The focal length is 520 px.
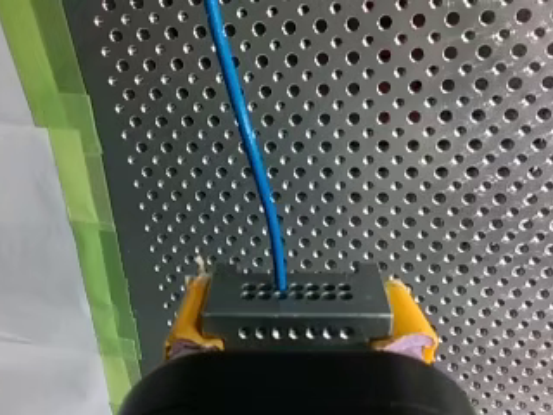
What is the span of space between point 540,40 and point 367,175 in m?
0.14

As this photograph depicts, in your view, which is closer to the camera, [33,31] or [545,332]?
[33,31]

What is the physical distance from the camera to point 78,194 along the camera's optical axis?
432mm

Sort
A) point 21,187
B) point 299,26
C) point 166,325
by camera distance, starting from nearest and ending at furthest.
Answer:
1. point 299,26
2. point 21,187
3. point 166,325

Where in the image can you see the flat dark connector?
[296, 303]

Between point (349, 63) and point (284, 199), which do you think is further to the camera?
point (284, 199)

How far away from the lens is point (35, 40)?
0.38m

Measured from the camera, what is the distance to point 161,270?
0.45 metres

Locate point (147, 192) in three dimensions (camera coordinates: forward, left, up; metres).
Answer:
(0.417, 0.102, 0.012)

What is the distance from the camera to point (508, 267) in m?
0.39

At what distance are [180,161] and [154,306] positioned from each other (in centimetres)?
15.0

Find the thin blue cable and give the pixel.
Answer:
[254,147]

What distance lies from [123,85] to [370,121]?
17.7 cm

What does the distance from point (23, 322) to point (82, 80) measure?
0.28 m

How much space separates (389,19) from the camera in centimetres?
32.8

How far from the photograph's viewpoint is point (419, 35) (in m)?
0.33

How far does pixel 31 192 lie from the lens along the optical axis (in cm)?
44.3

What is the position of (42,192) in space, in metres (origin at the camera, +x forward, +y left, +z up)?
(0.440, 0.195, 0.012)

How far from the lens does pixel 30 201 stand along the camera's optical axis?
0.45 meters
